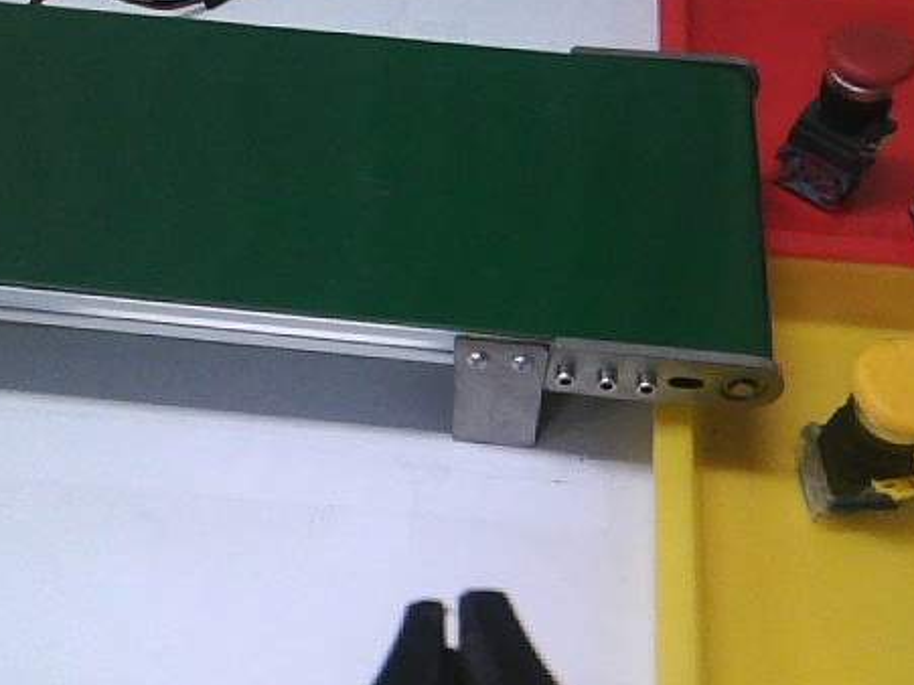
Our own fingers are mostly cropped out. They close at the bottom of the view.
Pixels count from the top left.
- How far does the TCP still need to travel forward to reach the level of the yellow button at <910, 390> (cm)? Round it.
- About 21 cm along the axis.
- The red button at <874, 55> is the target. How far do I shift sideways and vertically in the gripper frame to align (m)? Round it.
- You'd move 0.17 m right and 0.06 m up.
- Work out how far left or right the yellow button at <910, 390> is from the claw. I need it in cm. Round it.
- 14 cm right or so.
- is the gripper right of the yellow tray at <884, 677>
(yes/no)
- No
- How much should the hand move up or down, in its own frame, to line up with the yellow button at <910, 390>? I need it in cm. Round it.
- Shift 4 cm down.
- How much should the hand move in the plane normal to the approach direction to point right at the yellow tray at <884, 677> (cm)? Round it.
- Move 15 cm right and 14 cm down.
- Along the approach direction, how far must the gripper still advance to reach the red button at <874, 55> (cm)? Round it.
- Approximately 33 cm.
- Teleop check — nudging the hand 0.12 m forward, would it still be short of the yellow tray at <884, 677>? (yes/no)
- Yes
